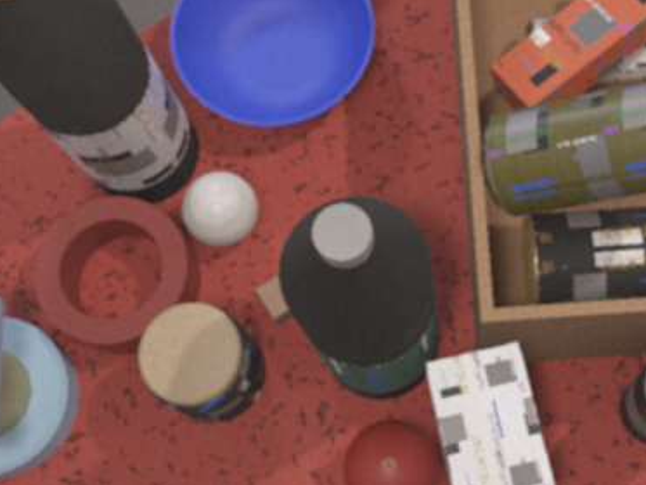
> Seen from the camera, which is farther off, the jar near (596, 148) or pixel (608, 239)? Reply in plain English.
Depth comparison of the jar near (596, 148) and pixel (608, 239): the farther is pixel (608, 239).
> What depth does the camera see the ball near (220, 208) at? Reply in plain English.
The distance between the lens and the ball near (220, 208) is 34.3 inches.
> What's the depth of the bottle near (80, 71) in this frame? Reply in plain English.
In this image, the depth of the bottle near (80, 71) is roughly 28.0 inches.
> Distance of pixel (182, 307) from the lens? Reply in plain English.
In camera coordinates, pixel (182, 307) has a depth of 31.9 inches.
> Please determine how far apart the bottle near (80, 71) and the jar near (596, 148) are. Reply in plain English.
The direct distance between the bottle near (80, 71) and the jar near (596, 148) works out to 12.3 inches.
> Report the depth value at pixel (350, 146). Reply in plain English.
The camera's distance to pixel (350, 146) comes out to 36.6 inches.
